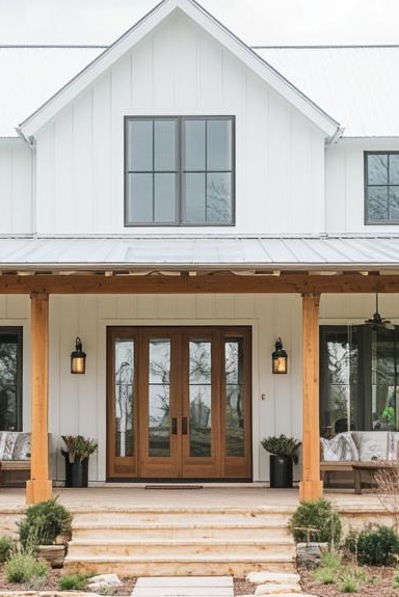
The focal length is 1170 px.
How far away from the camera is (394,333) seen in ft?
53.1

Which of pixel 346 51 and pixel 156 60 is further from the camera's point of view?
pixel 346 51

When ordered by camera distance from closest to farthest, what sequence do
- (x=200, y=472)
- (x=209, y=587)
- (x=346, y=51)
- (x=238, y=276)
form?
(x=209, y=587) < (x=238, y=276) < (x=200, y=472) < (x=346, y=51)

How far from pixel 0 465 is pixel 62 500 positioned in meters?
1.51

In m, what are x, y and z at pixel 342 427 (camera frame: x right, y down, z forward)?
(1.95, 1.76, 15.98)

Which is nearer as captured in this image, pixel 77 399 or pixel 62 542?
pixel 62 542

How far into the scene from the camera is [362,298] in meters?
16.4

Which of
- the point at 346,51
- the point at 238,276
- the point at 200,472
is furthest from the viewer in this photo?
the point at 346,51

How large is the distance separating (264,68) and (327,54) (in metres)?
3.59

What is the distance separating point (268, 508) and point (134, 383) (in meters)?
3.96

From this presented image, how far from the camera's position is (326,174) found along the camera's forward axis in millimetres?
16815

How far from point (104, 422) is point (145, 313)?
1.61 metres

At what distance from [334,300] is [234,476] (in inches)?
110

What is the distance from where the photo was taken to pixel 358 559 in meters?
11.7

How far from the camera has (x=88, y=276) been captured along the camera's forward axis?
42.9ft

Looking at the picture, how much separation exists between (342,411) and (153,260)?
4523mm

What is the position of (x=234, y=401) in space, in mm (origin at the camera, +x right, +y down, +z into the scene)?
(478, 1422, 16090)

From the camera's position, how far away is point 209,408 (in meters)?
16.1

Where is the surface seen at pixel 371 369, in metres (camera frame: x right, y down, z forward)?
(2.35, 0.97, 16.05)

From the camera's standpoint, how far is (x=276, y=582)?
34.9ft

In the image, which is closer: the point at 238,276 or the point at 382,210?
the point at 238,276

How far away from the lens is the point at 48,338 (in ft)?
47.4

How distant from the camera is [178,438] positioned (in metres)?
16.0
